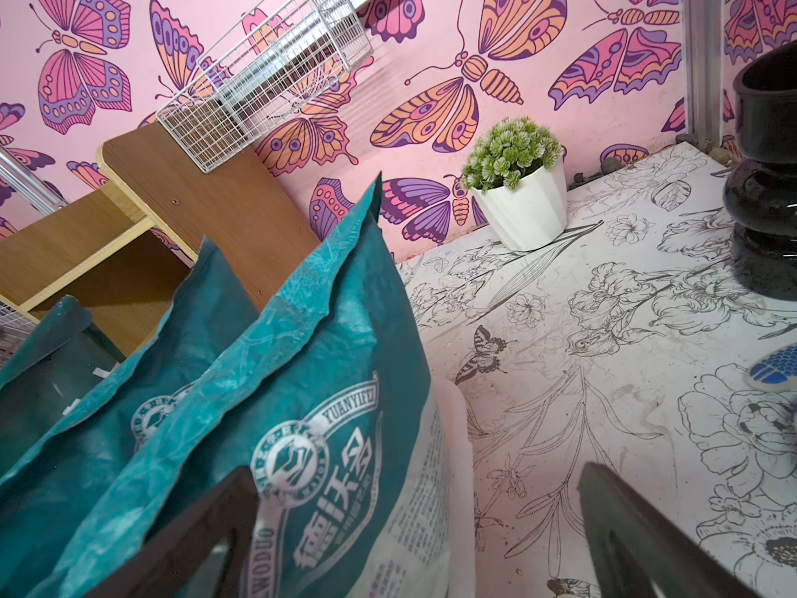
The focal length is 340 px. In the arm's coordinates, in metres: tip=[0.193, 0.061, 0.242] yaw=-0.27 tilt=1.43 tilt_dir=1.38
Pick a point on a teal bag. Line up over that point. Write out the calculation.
Teal bag: at (40, 485)
Spot straight below the gripper: below the image
Gap right in the image ≈ -0.150 m
Gap up in the image ≈ 0.017 m
Image right, in the arm's axes = (cos(yaw), sin(yaw)) = (cos(-0.27), sin(-0.27)) = (0.964, -0.267)
Image up, in the arm's axes = (-sin(yaw), cos(yaw)) = (0.267, 0.964)
Move = gap right * image right + gap up * image up = -0.150 * (0.964, -0.267) + 0.017 * (0.267, 0.964) = (-0.140, 0.056) m
Goal = tip + move = (0.193, 0.061) + (-0.140, 0.056) = (0.053, 0.117) m
Length of the move = sqrt((-0.140)^2 + 0.056^2) = 0.151 m
Lined up already (within 0.02 m)? 0.151 >= 0.02, so no
